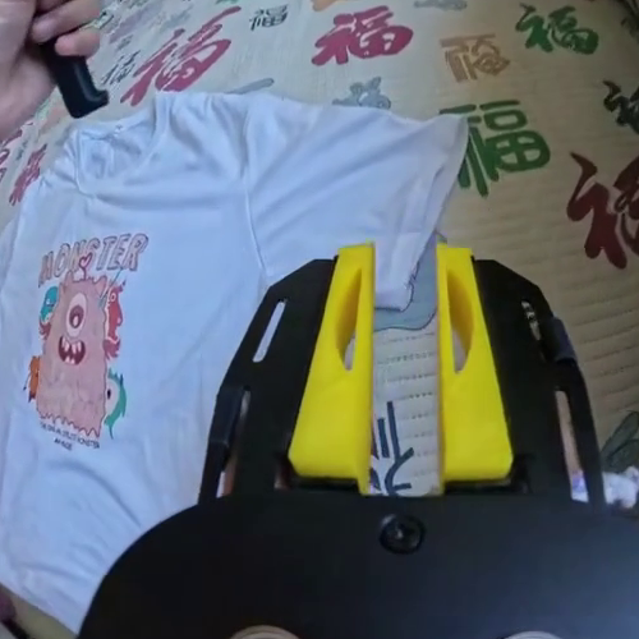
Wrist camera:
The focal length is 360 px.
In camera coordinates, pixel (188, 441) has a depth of 27.6 cm.
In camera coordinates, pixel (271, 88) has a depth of 34.5 cm.
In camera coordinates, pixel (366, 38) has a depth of 32.5 cm.
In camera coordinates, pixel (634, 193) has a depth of 20.0 cm.
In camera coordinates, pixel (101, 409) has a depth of 31.5 cm.
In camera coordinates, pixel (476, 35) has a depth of 28.2 cm.
